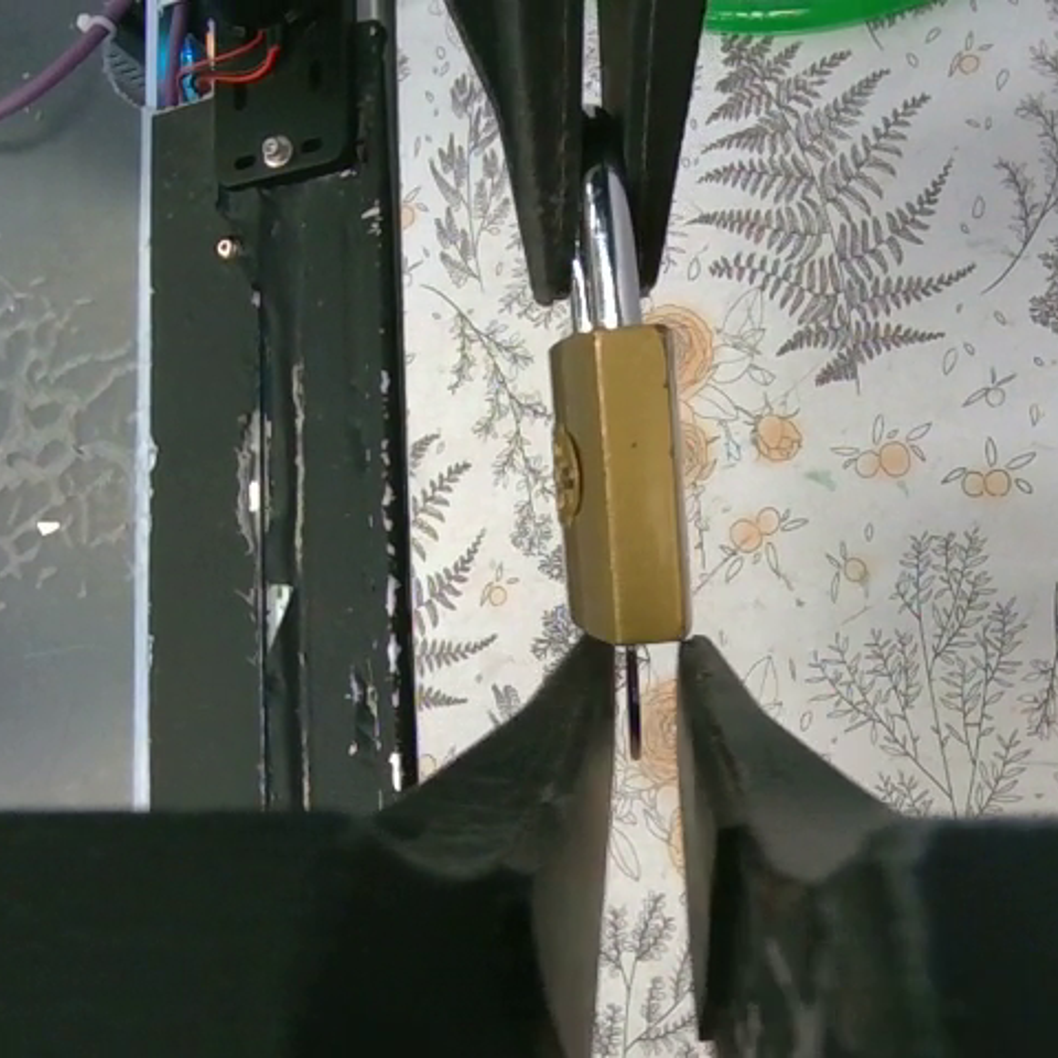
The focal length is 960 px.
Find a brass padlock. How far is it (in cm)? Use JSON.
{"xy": [611, 364], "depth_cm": 11.7}
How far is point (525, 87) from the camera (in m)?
0.113
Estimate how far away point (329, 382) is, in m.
0.415
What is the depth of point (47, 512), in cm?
44.3
